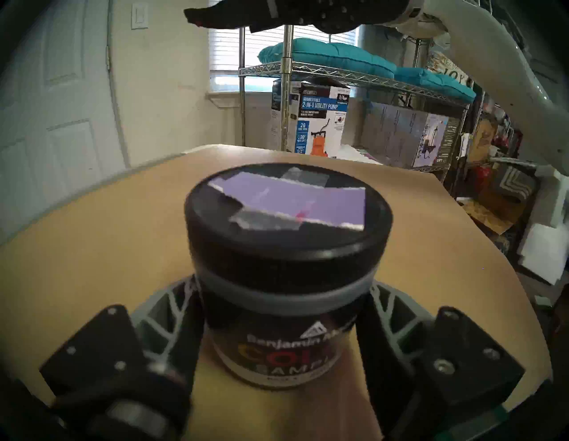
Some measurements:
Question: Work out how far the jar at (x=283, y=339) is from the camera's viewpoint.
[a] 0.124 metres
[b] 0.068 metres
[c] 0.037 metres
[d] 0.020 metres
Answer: b

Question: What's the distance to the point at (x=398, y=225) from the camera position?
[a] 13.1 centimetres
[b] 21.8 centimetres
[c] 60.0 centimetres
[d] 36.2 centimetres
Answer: b

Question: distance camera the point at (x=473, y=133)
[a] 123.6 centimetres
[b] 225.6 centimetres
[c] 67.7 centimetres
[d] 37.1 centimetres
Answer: a

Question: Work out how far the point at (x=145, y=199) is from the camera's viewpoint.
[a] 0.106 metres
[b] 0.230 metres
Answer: b

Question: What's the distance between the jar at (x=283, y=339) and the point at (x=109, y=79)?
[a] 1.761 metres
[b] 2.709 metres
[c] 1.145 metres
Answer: c

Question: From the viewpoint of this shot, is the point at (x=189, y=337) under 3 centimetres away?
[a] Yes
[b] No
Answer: b

